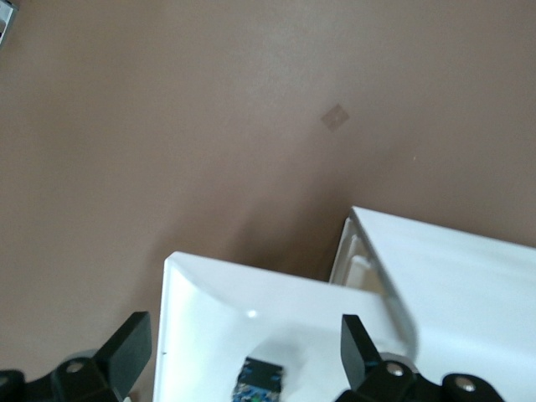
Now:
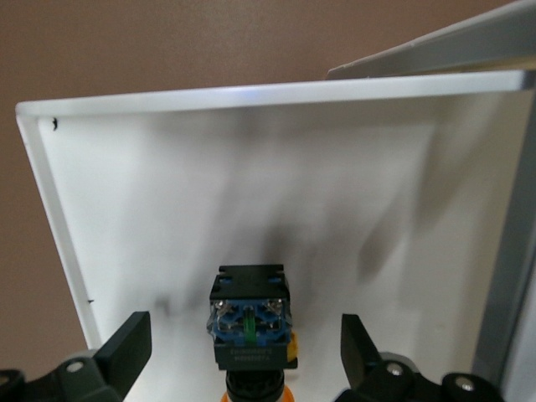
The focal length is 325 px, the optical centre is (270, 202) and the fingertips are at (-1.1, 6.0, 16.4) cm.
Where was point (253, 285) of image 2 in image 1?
[262, 378]
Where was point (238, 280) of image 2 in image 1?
[254, 372]
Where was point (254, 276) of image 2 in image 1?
[264, 372]
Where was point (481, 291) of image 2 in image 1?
out of view
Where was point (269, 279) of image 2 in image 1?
[272, 376]
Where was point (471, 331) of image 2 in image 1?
out of view
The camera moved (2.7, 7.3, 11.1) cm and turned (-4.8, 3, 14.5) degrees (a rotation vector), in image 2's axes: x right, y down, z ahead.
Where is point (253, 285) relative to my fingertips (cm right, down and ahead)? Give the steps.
In image 1: (262, 378)
Lens distortion: small
Without the rotation = (262, 378) rotated by (4.8, -3, -14.5) degrees = (285, 343)
Disparity in y = 343 - 285 = 58 px
Pixels from centre = 343 - 202 = 141 px
Depth = (focal length * move down - pixels from centre * move ahead) / disparity = (325 * 7.3 - 141 * 11.1) / 58 = (2372.5 - 1565.1) / 58 = 807.4 / 58 = 13.9 cm
Right of the camera = (x - centre x) * depth / focal length = (253 - 270) * 13.9 / 325 = -0.7 cm
Down from the camera = (y - centre y) * depth / focal length = (285 - 202) * 13.9 / 325 = 3.5 cm
Offset = (right, down, depth) - fingertips = (-0.7, 3.5, 13.9) - (-1.1, 6.0, 16.4) = (0.4, -2.5, -2.5) cm
Is that point where the fingertips would close? no
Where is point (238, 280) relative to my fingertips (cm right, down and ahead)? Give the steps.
In image 1: (254, 372)
Lens distortion: small
Without the rotation = (254, 372) rotated by (4.8, -3, -14.5) degrees = (276, 340)
Disparity in y = 340 - 280 = 60 px
Pixels from centre = 340 - 202 = 138 px
Depth = (focal length * move down - pixels from centre * move ahead) / disparity = (325 * 7.3 - 138 * 11.1) / 60 = (2372.5 - 1531.8) / 60 = 840.7 / 60 = 14.0 cm
Right of the camera = (x - centre x) * depth / focal length = (238 - 270) * 14.0 / 325 = -1.4 cm
Down from the camera = (y - centre y) * depth / focal length = (280 - 202) * 14.0 / 325 = 3.4 cm
Offset = (right, down, depth) - fingertips = (-1.4, 3.4, 14.0) - (-1.1, 6.0, 16.4) = (-0.3, -2.6, -2.4) cm
Is that point where the fingertips would close? no
